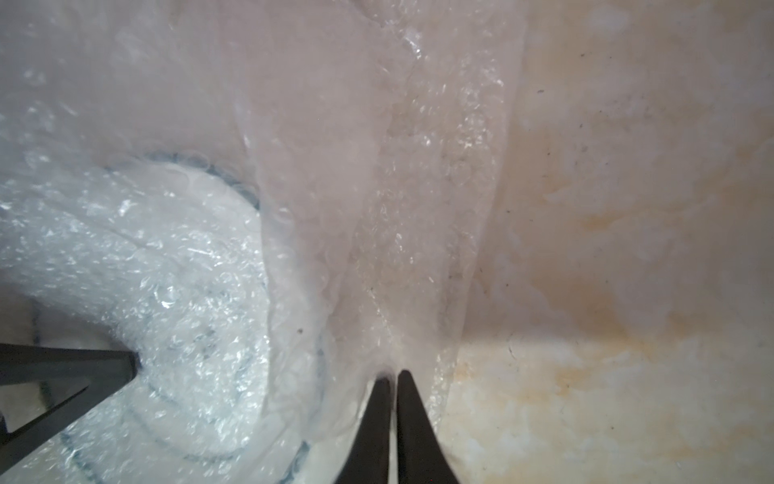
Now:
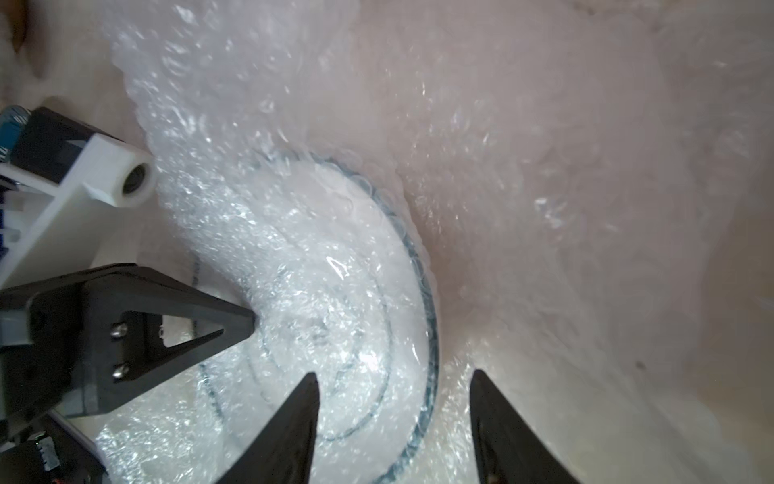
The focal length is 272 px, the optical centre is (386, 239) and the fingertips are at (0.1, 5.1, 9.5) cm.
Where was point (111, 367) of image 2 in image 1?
out of view
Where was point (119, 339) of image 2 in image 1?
out of view
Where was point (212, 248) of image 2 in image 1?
[48, 286]
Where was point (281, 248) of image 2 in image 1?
[133, 256]
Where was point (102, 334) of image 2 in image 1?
out of view
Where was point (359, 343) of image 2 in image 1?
[251, 334]
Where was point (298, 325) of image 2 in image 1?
[178, 340]
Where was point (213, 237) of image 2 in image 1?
[44, 269]
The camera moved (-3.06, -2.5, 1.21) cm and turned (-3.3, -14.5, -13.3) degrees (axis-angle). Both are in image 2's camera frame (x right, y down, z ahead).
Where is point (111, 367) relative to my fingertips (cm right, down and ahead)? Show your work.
Same point in image 1: out of view, so can't triangulate
Estimated depth ≈ 14.5 cm
Right of the camera ≈ -14.8 cm
Down from the camera ≈ 6.4 cm
Offset = (right, down, depth) − fingertips = (-14.8, 6.4, 14.5) − (0.1, 5.1, 9.5) = (-14.9, 1.3, 5.0) cm
Between the fingers? no
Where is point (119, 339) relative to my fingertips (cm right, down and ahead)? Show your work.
Same point in image 1: out of view, so can't triangulate
Estimated depth ≈ 15.0 cm
Right of the camera ≈ -14.9 cm
Down from the camera ≈ 5.2 cm
Offset = (right, down, depth) − fingertips = (-14.9, 5.2, 15.0) − (0.1, 5.1, 9.5) = (-15.0, 0.1, 5.5) cm
Between the fingers? no
